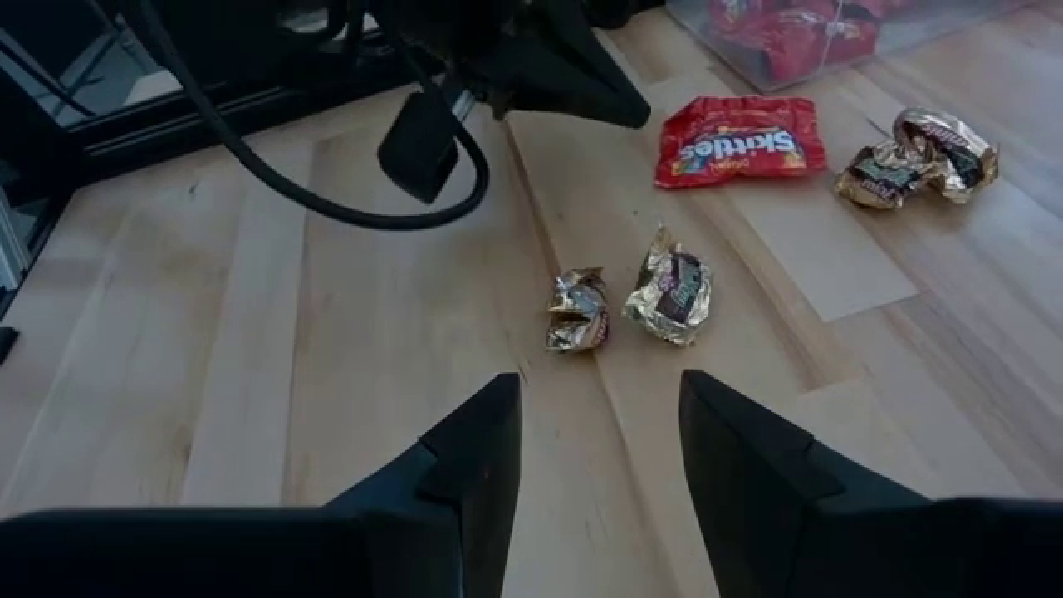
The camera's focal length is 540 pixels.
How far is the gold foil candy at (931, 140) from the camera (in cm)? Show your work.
Real size ~ 4.7 cm
Endpoints: (901, 115), (985, 185)
Apparent size = sqrt((985 - 901)**2 + (185 - 115)**2) = 109 px
Depth = focal length * real size / apparent size = 540 * 4.7 / 109 = 23.3 cm
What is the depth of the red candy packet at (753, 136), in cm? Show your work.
Real size ~ 8.0 cm
Endpoints: (661, 145), (816, 130)
Apparent size = sqrt((816 - 661)**2 + (145 - 130)**2) = 156 px
Depth = focal length * real size / apparent size = 540 * 8.0 / 156 = 27.7 cm
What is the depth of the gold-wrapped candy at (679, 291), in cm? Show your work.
Real size ~ 3.1 cm
Endpoints: (639, 271), (708, 305)
Apparent size = sqrt((708 - 639)**2 + (305 - 271)**2) = 77 px
Depth = focal length * real size / apparent size = 540 * 3.1 / 77 = 21.7 cm
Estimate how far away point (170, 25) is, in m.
0.206
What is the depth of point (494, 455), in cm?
7.6
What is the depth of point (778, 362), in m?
0.211
